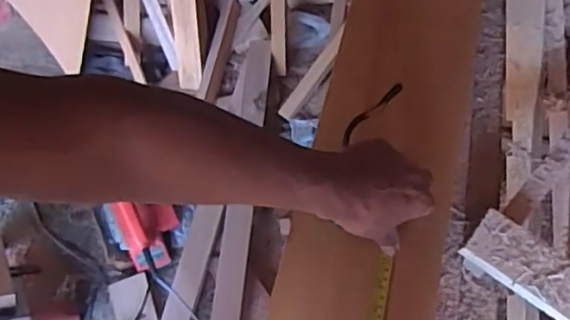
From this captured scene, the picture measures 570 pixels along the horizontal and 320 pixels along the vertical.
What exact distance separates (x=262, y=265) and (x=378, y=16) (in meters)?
0.744

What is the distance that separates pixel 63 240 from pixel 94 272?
0.375 ft

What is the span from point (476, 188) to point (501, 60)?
0.205 m

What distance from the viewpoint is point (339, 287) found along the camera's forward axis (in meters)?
0.634

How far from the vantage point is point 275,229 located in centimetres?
141.3

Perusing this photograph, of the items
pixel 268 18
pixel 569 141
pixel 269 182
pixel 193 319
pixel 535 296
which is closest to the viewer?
pixel 269 182

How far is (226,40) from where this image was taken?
1674 millimetres

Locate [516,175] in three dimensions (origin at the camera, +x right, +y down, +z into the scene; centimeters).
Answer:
(37.9, 2.6, 100.8)

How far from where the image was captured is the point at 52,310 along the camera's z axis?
129.8 cm

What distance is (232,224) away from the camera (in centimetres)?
144.1

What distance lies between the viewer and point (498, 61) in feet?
2.978

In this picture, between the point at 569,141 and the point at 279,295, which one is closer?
the point at 279,295

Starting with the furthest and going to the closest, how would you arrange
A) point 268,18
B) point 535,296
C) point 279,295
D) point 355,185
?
point 268,18 > point 535,296 > point 279,295 > point 355,185

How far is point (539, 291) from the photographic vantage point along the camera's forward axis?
0.703m

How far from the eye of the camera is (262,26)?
5.392 ft

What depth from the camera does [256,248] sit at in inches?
54.81

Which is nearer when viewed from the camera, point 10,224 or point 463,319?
point 463,319

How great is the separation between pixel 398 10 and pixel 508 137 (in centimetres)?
36.4

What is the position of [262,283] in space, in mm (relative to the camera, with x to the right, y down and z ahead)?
(-49, 265, 1331)

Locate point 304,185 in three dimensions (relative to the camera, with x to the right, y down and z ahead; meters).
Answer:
(0.016, 0.021, 0.494)

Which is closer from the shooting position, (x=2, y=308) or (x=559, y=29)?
(x=559, y=29)

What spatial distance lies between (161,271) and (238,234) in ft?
0.628

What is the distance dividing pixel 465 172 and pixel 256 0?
977mm
